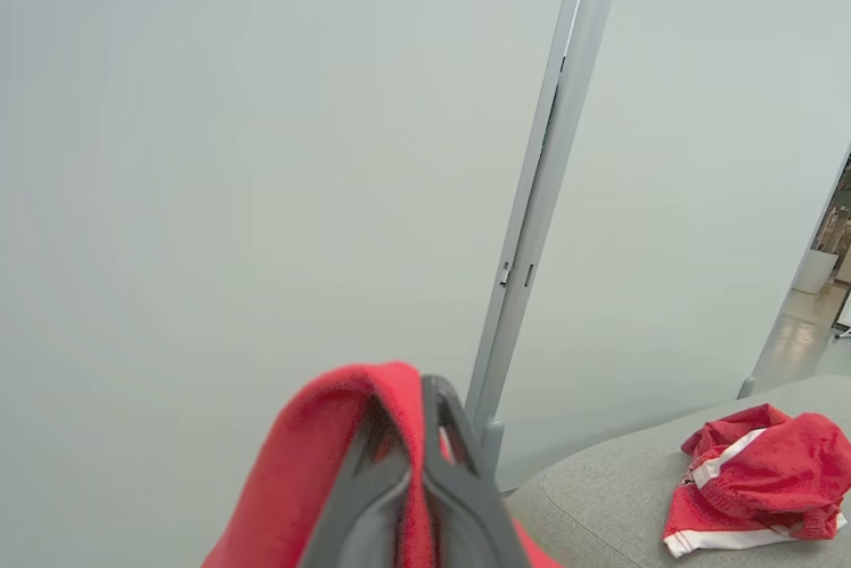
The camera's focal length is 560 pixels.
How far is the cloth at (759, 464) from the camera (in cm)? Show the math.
Real span ≈ 12.4 cm
Endpoints: (752, 408), (769, 544)
Apparent span = √((769 − 752)² + (544 − 408)²) = 137 px
Depth = focal length × real span / apparent span = 560 × 12.4 / 137 = 50.7 cm
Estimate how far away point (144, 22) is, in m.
0.421
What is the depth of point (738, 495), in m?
0.471
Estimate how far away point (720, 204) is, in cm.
102.9
